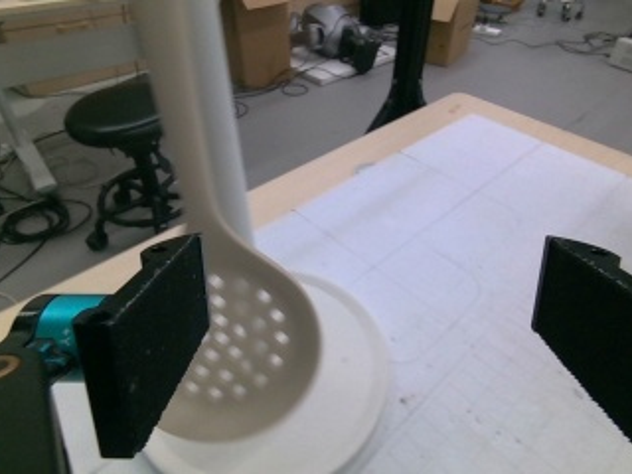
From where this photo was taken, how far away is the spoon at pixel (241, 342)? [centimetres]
Close to 21.9 cm.
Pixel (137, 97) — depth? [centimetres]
Pixel (137, 97) sits about 118.4 cm away.
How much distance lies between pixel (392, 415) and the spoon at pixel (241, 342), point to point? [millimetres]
Roughly 171 mm in a straight line.
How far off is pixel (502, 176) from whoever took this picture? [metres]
Around 0.578 m.
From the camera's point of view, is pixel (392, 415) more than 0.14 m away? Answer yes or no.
Yes.
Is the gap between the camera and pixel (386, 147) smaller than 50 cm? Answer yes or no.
No.
